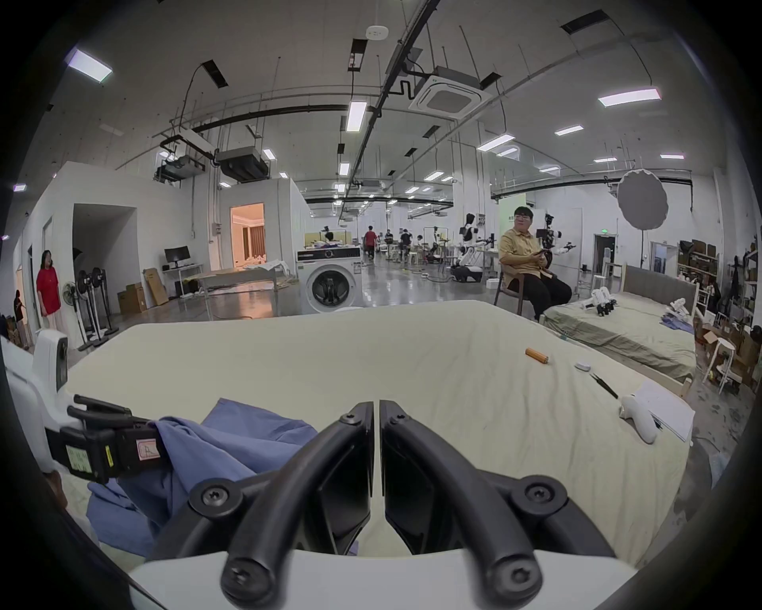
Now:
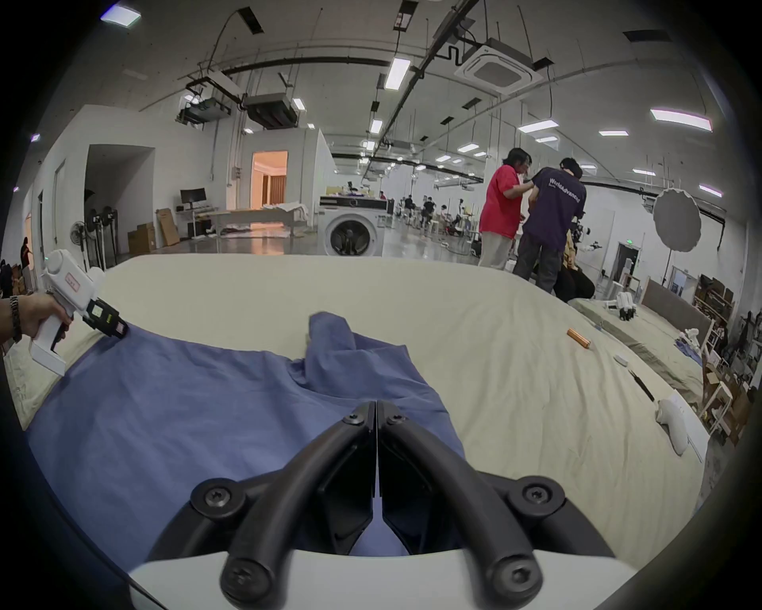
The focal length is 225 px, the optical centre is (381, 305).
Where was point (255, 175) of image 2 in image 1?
[235, 229]
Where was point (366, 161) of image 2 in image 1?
[339, 203]
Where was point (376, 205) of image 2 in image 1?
[350, 253]
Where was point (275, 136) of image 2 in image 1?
[249, 189]
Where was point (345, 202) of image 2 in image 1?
[321, 254]
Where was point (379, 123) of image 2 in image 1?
[346, 165]
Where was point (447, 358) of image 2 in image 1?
[404, 396]
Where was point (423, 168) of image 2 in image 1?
[395, 202]
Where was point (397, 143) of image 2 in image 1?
[366, 182]
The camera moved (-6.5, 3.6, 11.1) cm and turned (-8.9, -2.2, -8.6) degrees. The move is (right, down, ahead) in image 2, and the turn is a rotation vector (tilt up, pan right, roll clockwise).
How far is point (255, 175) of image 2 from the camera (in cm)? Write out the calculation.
Same point in image 1: (235, 229)
Lens distortion: too large to triangulate
Estimated depth ≈ 543.3 cm
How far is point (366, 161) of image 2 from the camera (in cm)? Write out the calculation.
Same point in image 1: (339, 203)
Lens distortion: too large to triangulate
Estimated depth ≈ 700.7 cm
